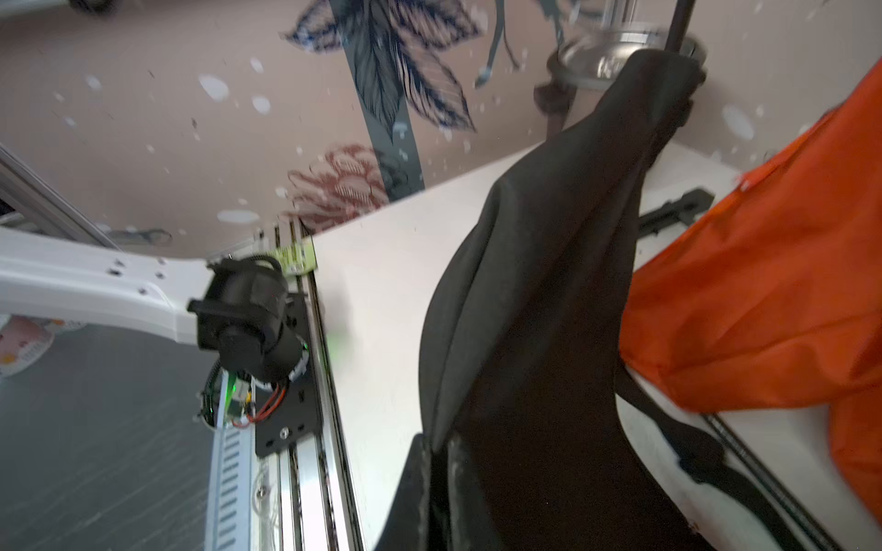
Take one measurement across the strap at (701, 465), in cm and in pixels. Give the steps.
True span ≈ 4.0 cm
Edges: (690, 477), (722, 445)
Apparent span = √((722 - 690)² + (477 - 445)²) = 45 px
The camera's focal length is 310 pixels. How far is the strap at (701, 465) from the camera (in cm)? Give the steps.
Distance = focal length · true span / apparent span = 310 · 4.0 / 45 = 27.6 cm
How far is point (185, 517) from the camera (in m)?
0.310
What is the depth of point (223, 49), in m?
0.436
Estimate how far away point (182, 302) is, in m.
0.272
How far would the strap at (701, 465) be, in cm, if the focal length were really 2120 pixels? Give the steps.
Distance = focal length · true span / apparent span = 2120 · 4.0 / 45 = 188.4 cm
